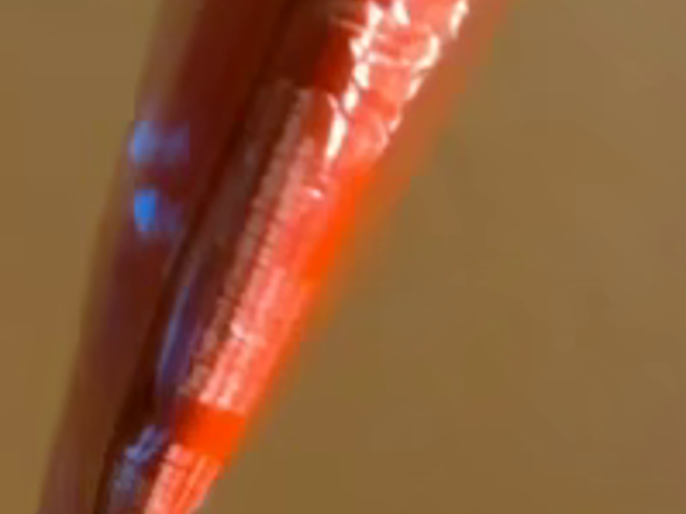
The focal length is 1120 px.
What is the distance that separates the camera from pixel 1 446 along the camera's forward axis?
513mm

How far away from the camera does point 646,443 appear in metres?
0.59

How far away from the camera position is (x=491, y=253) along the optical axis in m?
0.45

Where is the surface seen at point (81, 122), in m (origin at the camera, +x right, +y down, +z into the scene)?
(-0.088, -0.045, 0.366)

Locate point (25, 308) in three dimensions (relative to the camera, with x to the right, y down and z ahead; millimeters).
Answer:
(-127, 21, 438)

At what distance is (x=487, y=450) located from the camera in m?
0.58

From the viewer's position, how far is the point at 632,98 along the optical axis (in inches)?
15.42

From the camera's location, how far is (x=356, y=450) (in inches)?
21.97

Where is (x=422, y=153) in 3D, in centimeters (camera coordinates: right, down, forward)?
(2.6, -3.6, 39.8)

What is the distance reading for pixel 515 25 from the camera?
1.173ft

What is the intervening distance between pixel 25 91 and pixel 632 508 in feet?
1.44

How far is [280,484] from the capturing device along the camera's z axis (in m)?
0.57

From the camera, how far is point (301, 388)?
505 mm
